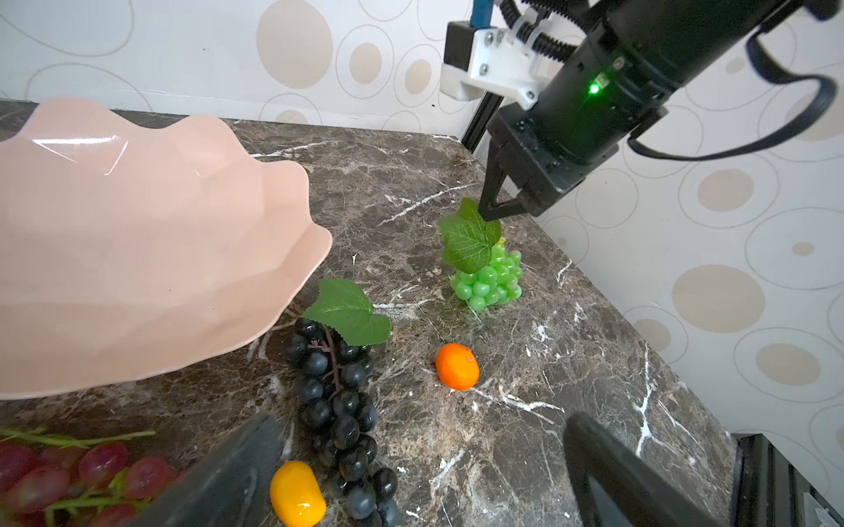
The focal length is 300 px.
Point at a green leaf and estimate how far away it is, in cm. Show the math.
Location: (344, 310)
Edges: (319, 294), (388, 335)
Size in pixels = sqrt((388 - 319)**2 + (335 - 294)**2) = 80 px
Physical size ~ 6.9 cm
Distance from the camera = focal length * physical size / size in pixels = 300 * 6.9 / 80 = 25.9 cm
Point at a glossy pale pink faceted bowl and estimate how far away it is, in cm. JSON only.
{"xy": [162, 240], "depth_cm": 26.0}
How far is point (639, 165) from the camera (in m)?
0.51
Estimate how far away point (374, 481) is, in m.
0.20
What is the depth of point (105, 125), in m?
0.26
